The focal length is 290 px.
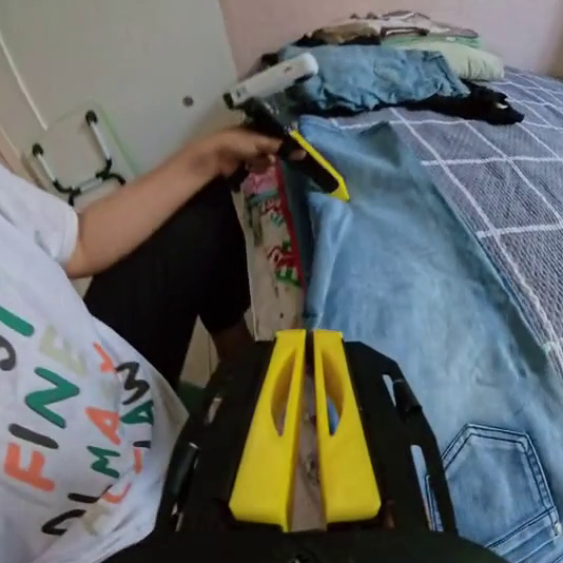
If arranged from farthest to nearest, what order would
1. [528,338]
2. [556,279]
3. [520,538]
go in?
1. [556,279]
2. [528,338]
3. [520,538]

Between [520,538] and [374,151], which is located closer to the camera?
[520,538]

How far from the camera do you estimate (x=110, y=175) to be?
1.296 meters

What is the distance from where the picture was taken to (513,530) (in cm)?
14.2

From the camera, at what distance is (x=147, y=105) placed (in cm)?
113.9

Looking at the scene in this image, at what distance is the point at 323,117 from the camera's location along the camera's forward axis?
0.638 meters

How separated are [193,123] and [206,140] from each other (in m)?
1.038

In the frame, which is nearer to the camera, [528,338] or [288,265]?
[528,338]

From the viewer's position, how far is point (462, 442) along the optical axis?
212 mm

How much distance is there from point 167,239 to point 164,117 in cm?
106.4

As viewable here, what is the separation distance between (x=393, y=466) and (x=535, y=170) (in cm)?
67.2

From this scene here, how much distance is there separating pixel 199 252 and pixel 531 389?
0.492 metres

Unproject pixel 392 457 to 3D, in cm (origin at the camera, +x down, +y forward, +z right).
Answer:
(4.2, 6.0, 2.7)

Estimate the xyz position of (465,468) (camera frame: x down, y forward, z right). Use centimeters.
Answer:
(16.6, 19.7, 16.6)

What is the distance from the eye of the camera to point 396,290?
0.331m

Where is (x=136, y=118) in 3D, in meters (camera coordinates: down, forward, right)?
(-0.739, 1.166, -0.656)

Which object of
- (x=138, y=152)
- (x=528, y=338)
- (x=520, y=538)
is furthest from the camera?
(x=138, y=152)

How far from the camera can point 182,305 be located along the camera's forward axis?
0.484 meters

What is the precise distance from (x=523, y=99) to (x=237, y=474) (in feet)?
4.000

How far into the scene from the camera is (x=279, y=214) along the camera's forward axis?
0.465 meters

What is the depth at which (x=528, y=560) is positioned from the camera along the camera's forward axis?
0.116 m

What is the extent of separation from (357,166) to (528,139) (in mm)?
486

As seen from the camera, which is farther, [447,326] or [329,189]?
[329,189]
